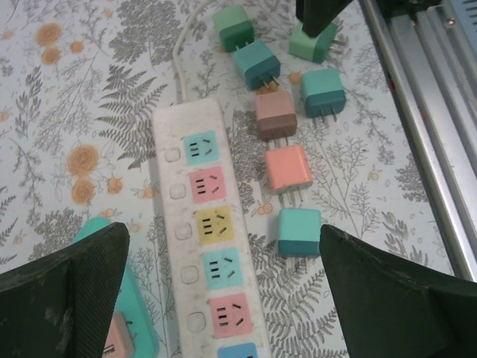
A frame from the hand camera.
Which is closer to the robot gripper's fingertips: the white power strip at 176,263, or the small teal socket block at 142,337? Answer: the white power strip
Tell me the move, in the camera's own directions (left/right, up/down, forward/back), that brings the pink plug at 116,343 to where the white power strip at 176,263 is. In centimetres, please. Answer: 3.8 centimetres to the right, 4.8 centimetres up and 6.0 centimetres forward
